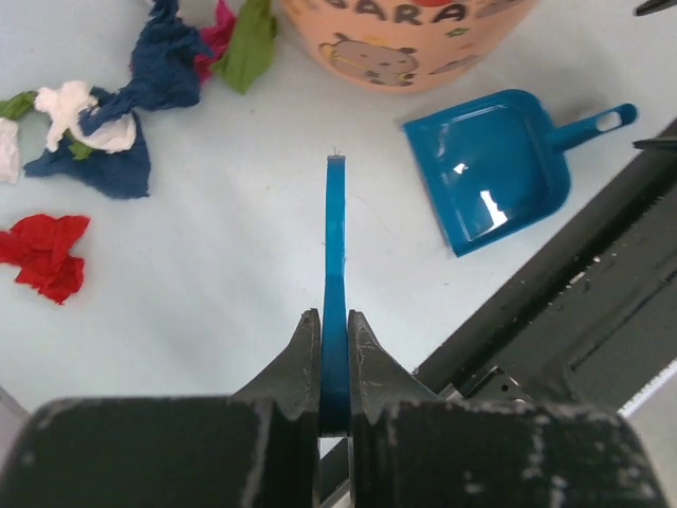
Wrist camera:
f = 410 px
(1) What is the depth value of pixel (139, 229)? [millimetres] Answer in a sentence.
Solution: The camera is separated from pixel (139, 229) by 382 millimeters.
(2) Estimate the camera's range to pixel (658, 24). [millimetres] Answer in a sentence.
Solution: In this image, the depth of pixel (658, 24) is roughly 362 millimeters.
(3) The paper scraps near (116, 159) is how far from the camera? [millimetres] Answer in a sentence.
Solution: The paper scraps near (116, 159) appears at a camera distance of 368 millimeters.
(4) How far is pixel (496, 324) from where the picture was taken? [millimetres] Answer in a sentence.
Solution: The distance from the camera to pixel (496, 324) is 398 millimeters.
